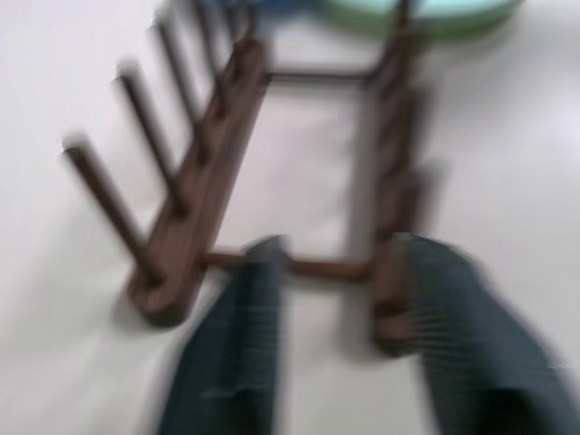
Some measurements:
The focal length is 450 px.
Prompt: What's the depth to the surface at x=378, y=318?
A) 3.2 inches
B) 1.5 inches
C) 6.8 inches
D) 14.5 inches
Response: C

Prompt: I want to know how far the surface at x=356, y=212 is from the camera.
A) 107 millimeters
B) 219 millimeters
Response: B

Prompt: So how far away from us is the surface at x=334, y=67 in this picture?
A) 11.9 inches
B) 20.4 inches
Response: A

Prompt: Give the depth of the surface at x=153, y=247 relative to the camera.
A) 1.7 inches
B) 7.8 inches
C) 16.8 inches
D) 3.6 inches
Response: B

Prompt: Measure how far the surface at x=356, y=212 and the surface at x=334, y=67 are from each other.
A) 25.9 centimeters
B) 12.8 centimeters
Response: B

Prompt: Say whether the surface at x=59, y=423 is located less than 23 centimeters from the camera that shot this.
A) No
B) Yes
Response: B

